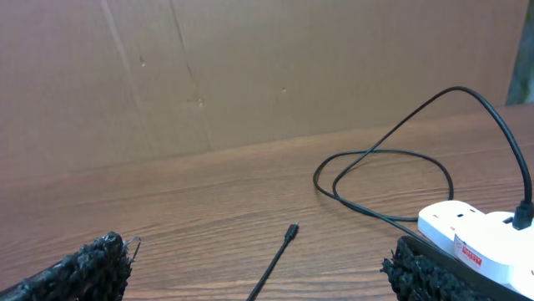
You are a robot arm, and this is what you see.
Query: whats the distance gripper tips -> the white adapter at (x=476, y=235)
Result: The white adapter at (x=476, y=235) is 248 millimeters away.
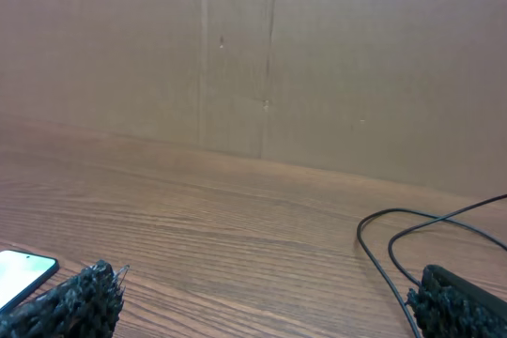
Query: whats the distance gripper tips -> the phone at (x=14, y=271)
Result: The phone at (x=14, y=271) is 359 millimeters away.
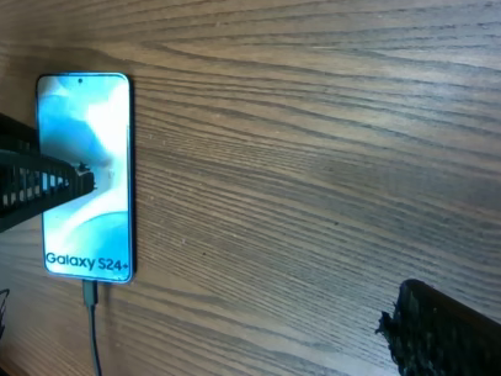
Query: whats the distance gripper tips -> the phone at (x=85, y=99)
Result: The phone at (x=85, y=99) is 228 millimeters away.
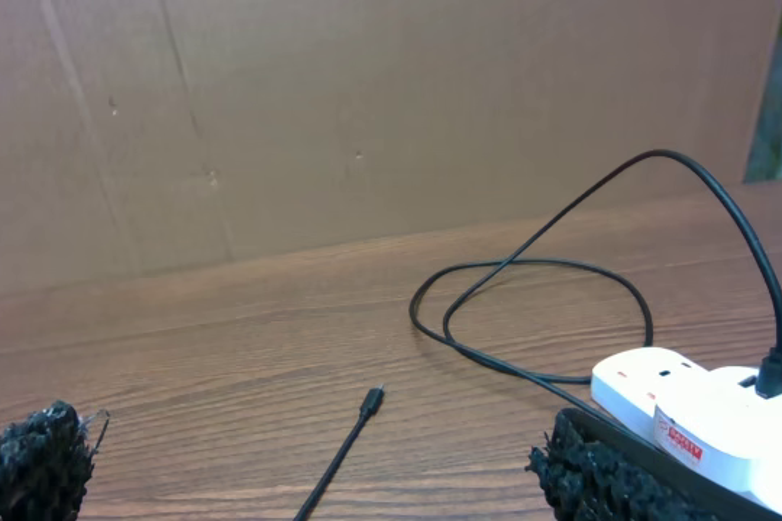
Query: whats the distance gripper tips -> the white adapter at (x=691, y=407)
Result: The white adapter at (x=691, y=407) is 249 millimeters away.
